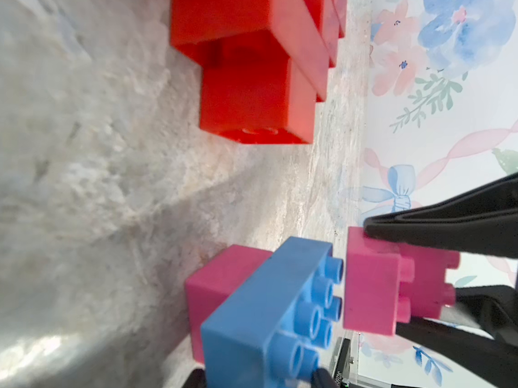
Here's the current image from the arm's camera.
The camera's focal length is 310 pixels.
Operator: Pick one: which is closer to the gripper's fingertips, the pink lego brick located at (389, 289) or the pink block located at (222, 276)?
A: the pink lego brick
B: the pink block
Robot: B
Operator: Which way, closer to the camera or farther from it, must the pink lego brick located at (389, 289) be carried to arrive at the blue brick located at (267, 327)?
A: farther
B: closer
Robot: B
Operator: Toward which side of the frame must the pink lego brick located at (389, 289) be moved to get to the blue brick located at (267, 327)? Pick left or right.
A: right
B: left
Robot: B
